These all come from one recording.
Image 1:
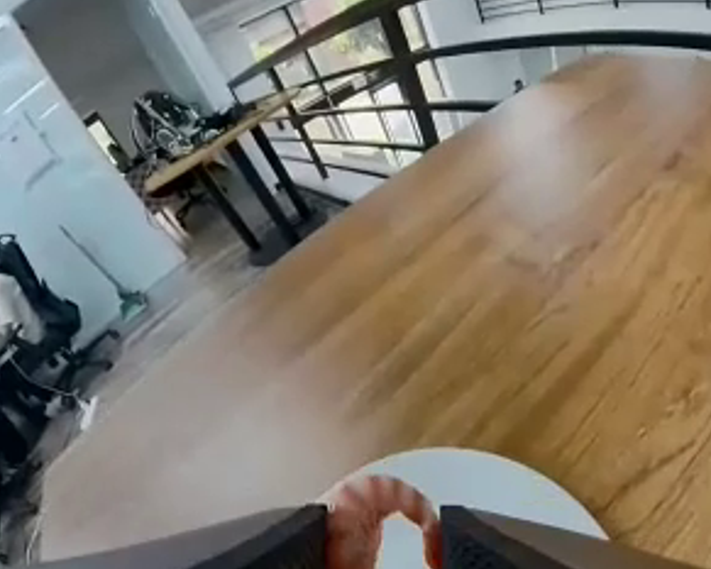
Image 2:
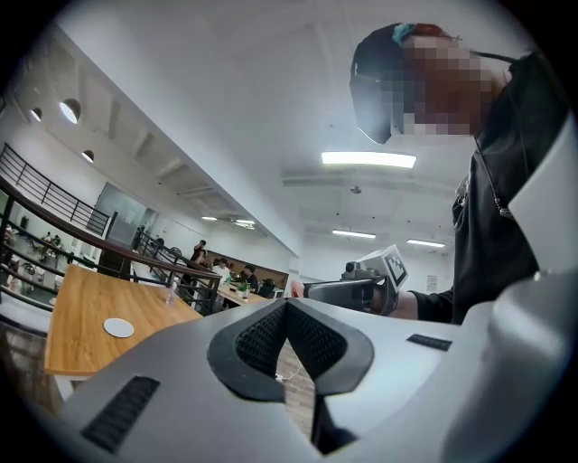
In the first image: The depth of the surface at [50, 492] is 27.2 cm.
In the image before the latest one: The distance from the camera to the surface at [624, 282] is 17.1 cm.
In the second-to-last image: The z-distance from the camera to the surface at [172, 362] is 32.9 cm.
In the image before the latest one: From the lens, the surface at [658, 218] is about 19.0 cm away.
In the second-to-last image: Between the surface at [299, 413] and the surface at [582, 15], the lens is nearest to the surface at [299, 413].
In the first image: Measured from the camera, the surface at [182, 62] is 234.6 cm away.
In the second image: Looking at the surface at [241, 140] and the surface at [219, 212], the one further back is the surface at [219, 212].
